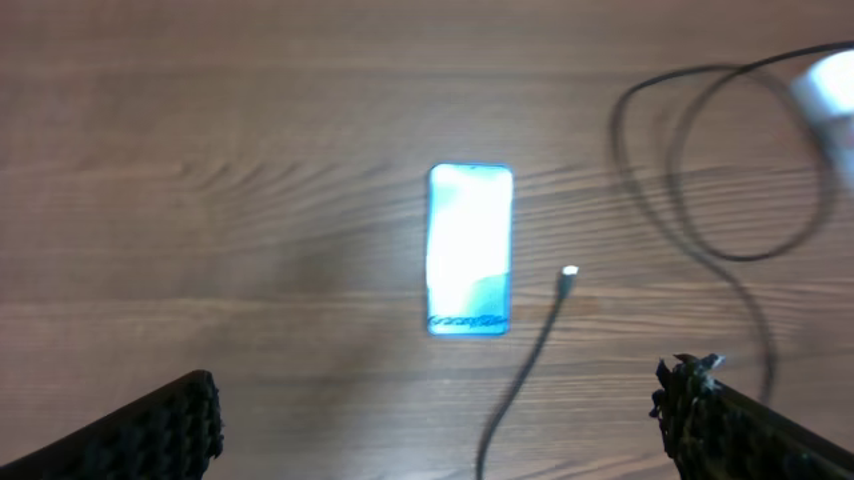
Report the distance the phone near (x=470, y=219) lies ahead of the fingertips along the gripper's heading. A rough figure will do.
About 0.30 meters.
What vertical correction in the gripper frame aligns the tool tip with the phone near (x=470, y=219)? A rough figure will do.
Down 0.09 meters.
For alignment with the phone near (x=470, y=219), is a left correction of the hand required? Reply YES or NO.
NO.
